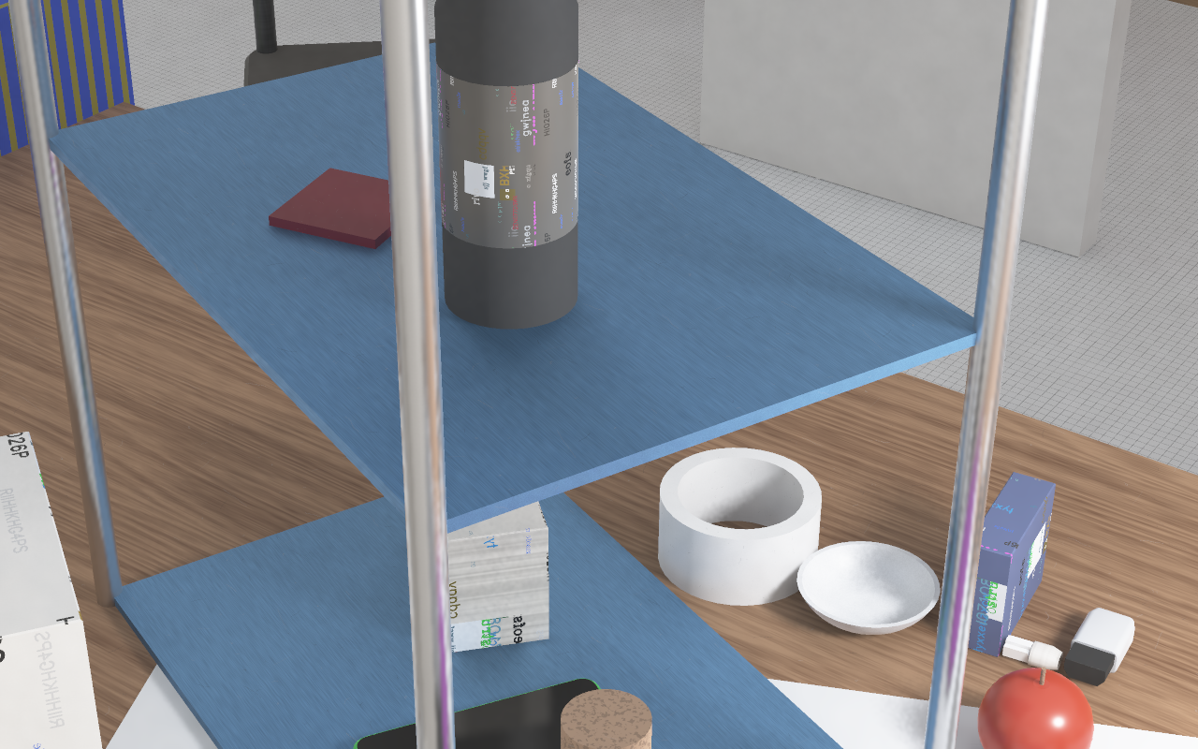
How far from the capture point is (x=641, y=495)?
1.340 meters

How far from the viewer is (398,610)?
122.6 cm

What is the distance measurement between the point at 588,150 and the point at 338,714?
1.114ft

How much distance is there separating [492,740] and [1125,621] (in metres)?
0.375

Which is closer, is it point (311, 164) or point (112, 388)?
point (311, 164)

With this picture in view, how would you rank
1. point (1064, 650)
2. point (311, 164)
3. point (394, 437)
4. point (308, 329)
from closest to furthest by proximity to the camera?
point (394, 437) < point (308, 329) < point (311, 164) < point (1064, 650)

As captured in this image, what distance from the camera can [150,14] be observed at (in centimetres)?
417.2

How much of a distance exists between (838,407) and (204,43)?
9.360ft

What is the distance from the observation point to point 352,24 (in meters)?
4.134

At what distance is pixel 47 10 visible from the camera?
175.0cm

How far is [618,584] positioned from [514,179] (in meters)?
0.427

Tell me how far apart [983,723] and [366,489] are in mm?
440

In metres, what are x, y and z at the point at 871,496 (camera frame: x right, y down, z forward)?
(0.175, 0.078, 1.341)

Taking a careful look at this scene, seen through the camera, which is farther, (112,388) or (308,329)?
(112,388)

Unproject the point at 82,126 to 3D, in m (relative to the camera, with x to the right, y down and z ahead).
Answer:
(-0.269, -0.129, 1.092)

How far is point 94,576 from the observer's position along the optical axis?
1229 mm

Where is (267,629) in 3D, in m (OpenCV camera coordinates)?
(-0.192, 0.147, 1.210)

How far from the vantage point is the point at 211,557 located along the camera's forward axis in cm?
126.9

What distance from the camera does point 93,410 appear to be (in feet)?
3.837

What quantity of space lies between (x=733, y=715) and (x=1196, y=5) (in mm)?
3427

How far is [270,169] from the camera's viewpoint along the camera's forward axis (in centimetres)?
105.0

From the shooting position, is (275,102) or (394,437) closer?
(394,437)

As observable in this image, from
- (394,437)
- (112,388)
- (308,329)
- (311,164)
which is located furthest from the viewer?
(112,388)
